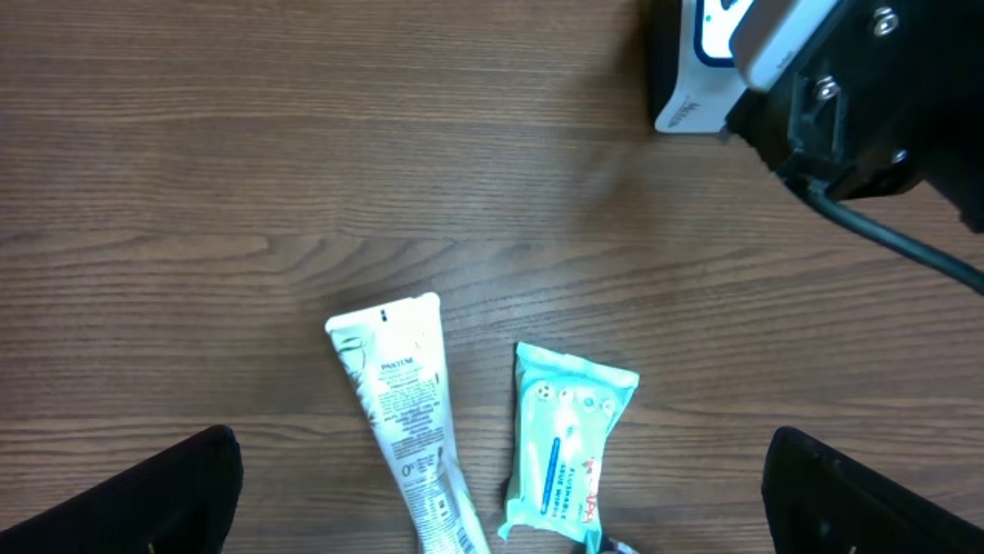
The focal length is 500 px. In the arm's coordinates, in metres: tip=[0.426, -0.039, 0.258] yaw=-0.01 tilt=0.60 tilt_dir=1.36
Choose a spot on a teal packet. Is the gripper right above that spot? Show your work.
Teal packet: pixel (575, 391)
Going straight down, the gripper lands at: (441, 376)
Error right in the image ≈ 0.092 m
Error up in the image ≈ -0.011 m
Image right, in the arm's axes = (cos(yaw), sin(yaw)) = (cos(-0.01), sin(-0.01)) = (1.000, -0.010)
Image up, in the arm's axes = (-sin(yaw), cos(yaw)) = (0.010, 1.000)
Move = error right · image right + error up · image up = 0.092 · (1.000, -0.010) + (-0.011) · (0.010, 1.000) = (0.092, -0.012) m
Target = tip + move = (0.426, -0.039) + (0.092, -0.012) = (0.518, -0.051) m
Distance to move = √(0.092² + (-0.012)²) = 0.093 m
Lined up (within 0.02 m)? 0.093 ≥ 0.02, so no
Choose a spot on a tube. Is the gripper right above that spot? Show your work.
Tube: pixel (388, 339)
Going straight down, the gripper lands at: (441, 376)
Error right in the image ≈ -0.036 m
Error up in the image ≈ 0.024 m
Image right, in the arm's axes = (cos(yaw), sin(yaw)) = (cos(-0.01), sin(-0.01)) = (1.000, -0.010)
Image up, in the arm's axes = (-sin(yaw), cos(yaw)) = (0.010, 1.000)
Move = error right · image right + error up · image up = -0.036 · (1.000, -0.010) + 0.024 · (0.010, 1.000) = (-0.036, 0.024) m
Target = tip + move = (0.426, -0.039) + (-0.036, 0.024) = (0.390, -0.015) m
Distance to move = √((-0.036)² + 0.024²) = 0.043 m
Lined up (within 0.02 m)? 0.043 ≥ 0.02, so no
